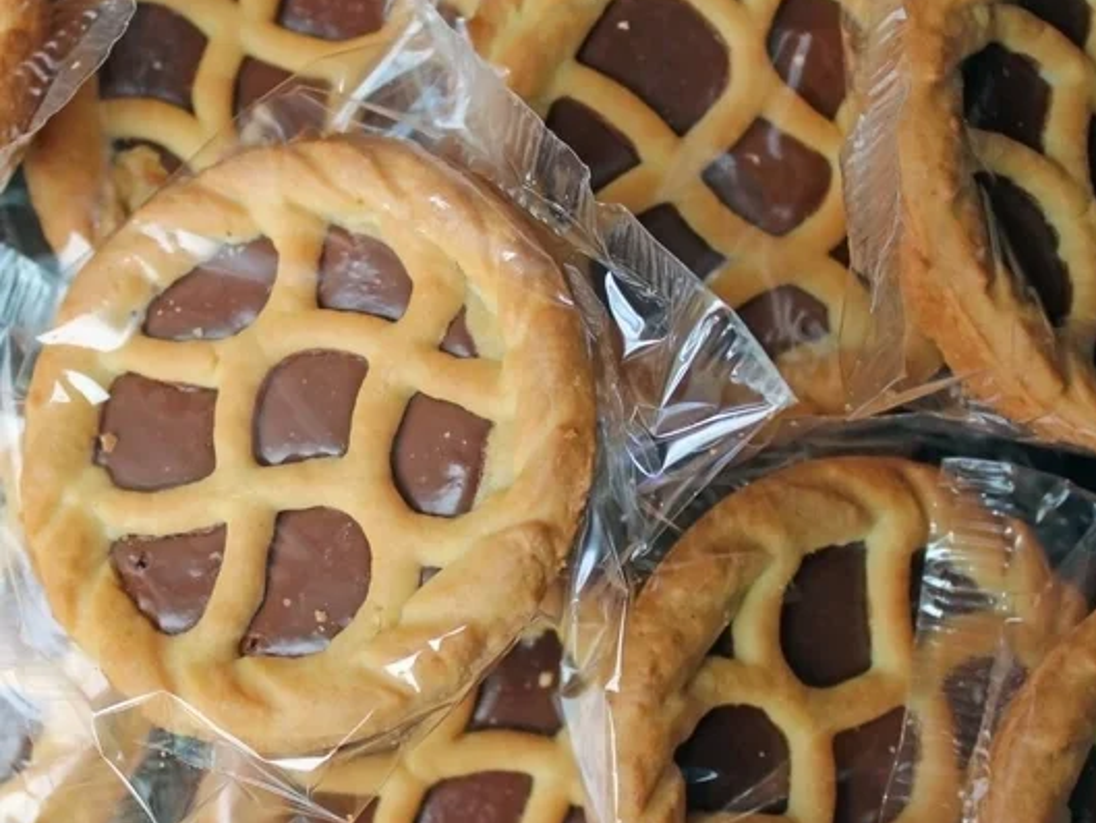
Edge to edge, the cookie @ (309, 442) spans 8.4 centimetres.
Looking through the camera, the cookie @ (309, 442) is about 28.3 centimetres away.
